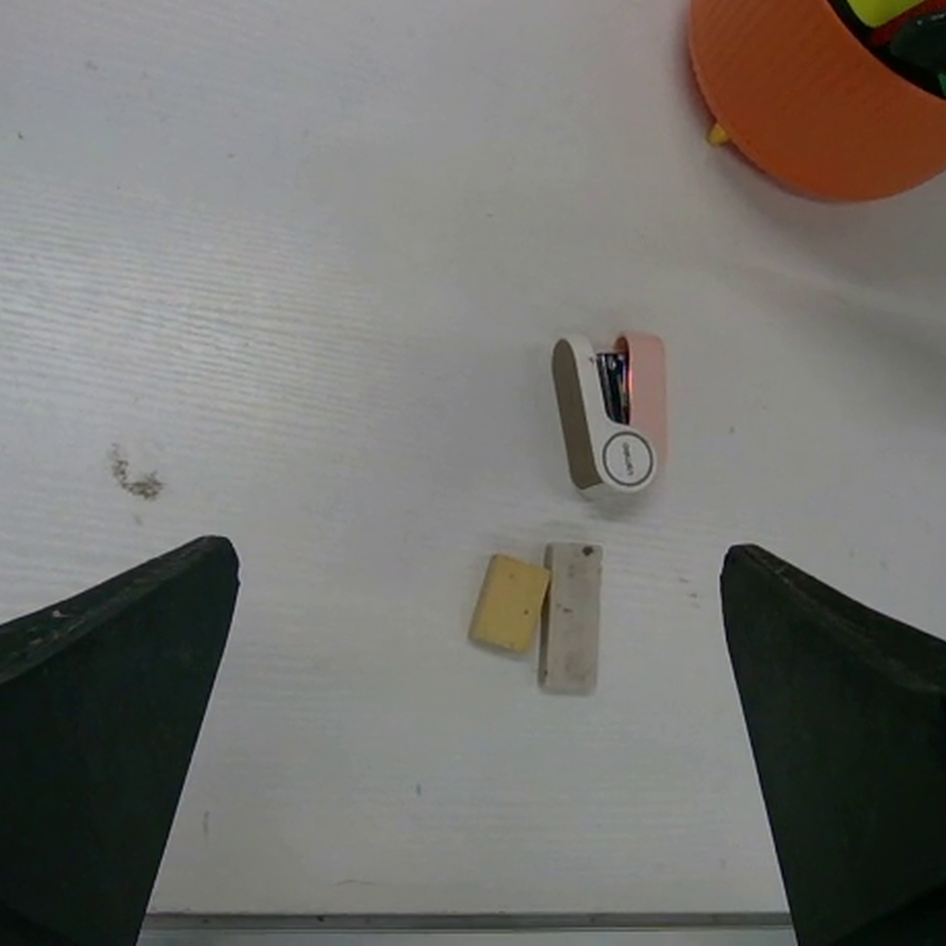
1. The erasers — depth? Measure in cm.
29.4
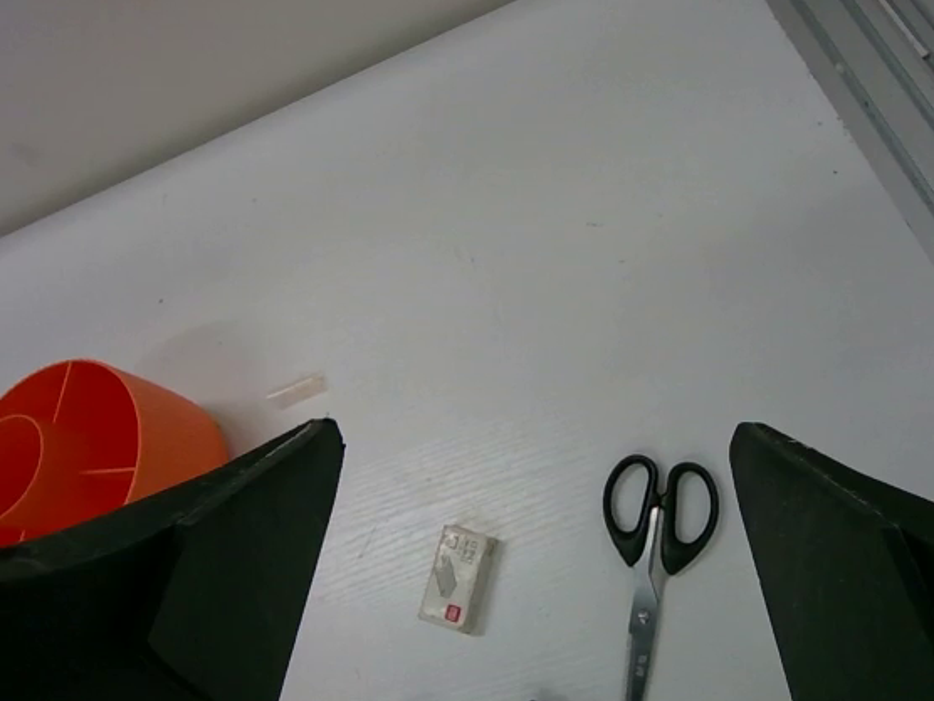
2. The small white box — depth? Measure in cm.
38.1
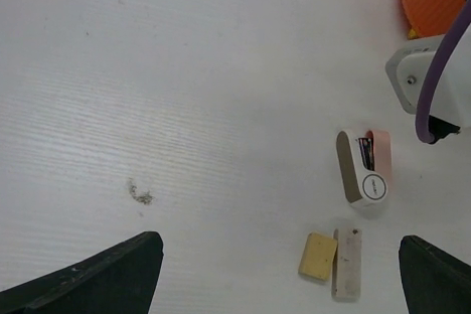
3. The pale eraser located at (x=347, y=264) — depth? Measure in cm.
30.3
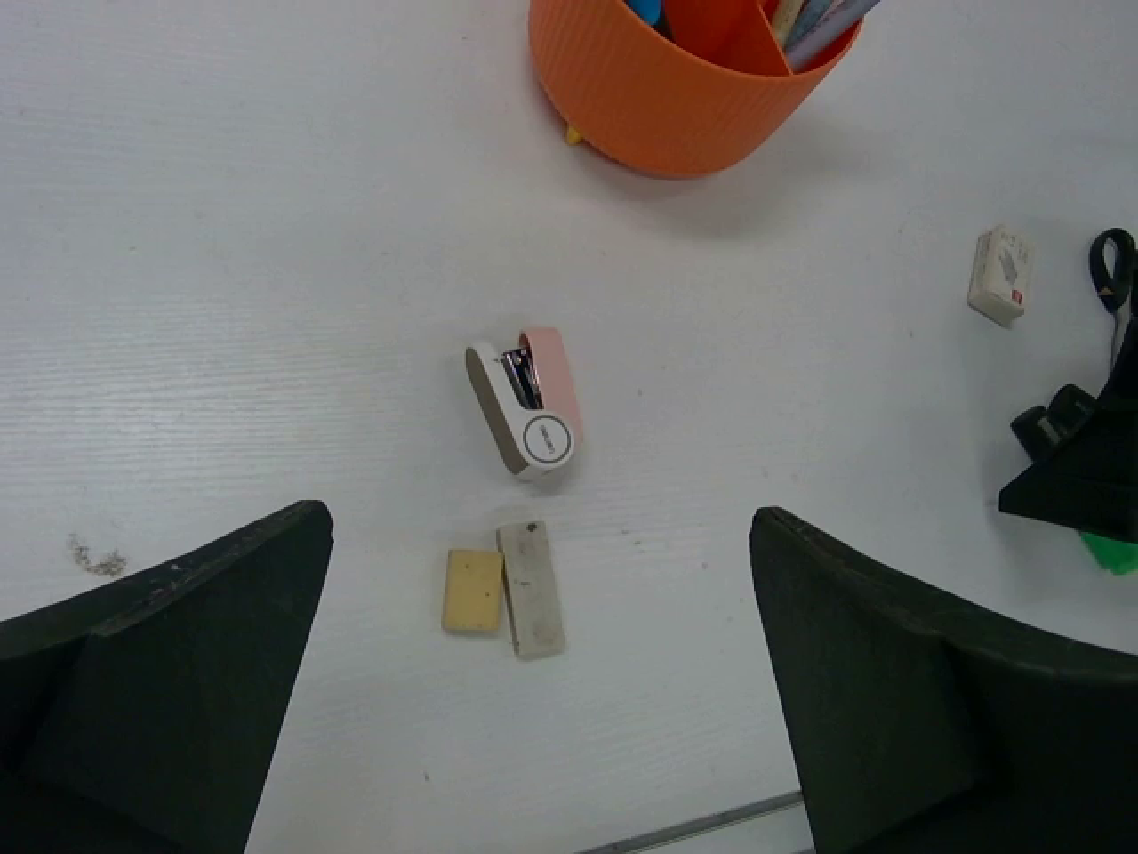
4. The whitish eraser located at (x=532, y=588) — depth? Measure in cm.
28.9
